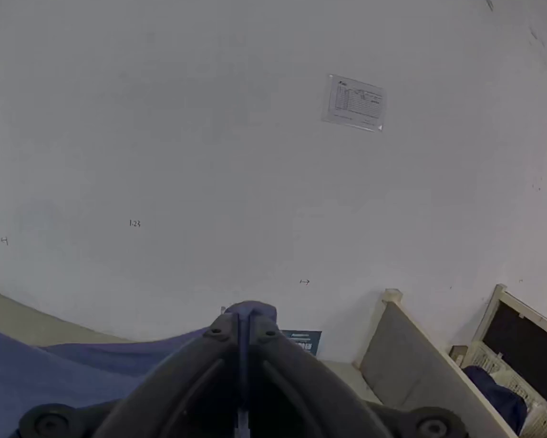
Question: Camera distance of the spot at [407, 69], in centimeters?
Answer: The range from the camera to the spot at [407, 69] is 82.2 cm.

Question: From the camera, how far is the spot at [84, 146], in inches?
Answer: Measured from the camera, the spot at [84, 146] is 28.8 in away.

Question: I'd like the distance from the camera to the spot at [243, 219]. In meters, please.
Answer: The spot at [243, 219] lies at roughly 0.868 m from the camera.

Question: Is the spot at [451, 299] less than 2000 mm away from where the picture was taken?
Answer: Yes.

